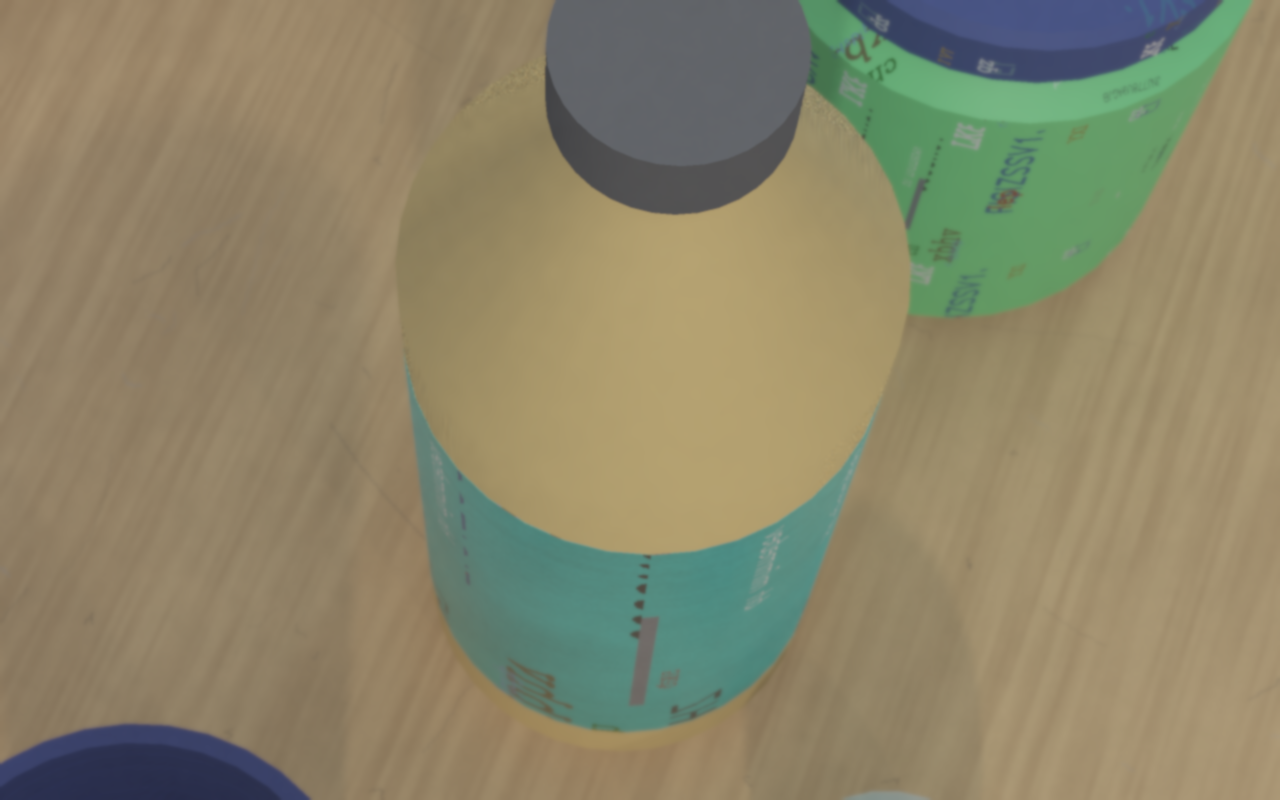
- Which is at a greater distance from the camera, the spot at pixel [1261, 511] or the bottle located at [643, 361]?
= spot at pixel [1261, 511]
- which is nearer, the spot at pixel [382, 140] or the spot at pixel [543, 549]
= spot at pixel [543, 549]
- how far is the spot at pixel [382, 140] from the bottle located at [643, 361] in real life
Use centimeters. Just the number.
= 20.2
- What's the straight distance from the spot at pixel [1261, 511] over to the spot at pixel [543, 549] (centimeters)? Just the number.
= 18.2
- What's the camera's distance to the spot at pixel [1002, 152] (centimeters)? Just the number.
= 42.9
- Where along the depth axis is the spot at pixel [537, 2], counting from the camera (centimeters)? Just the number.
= 52.4
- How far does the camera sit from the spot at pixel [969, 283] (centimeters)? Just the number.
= 48.1
